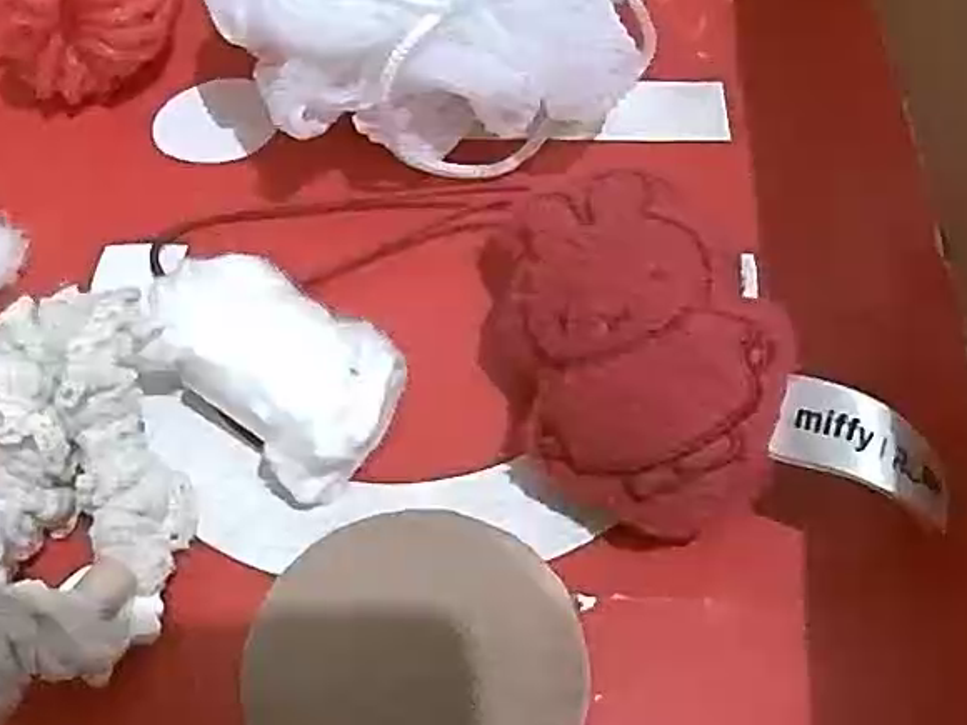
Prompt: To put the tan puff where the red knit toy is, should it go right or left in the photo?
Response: right

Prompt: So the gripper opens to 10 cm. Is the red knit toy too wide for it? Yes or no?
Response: no

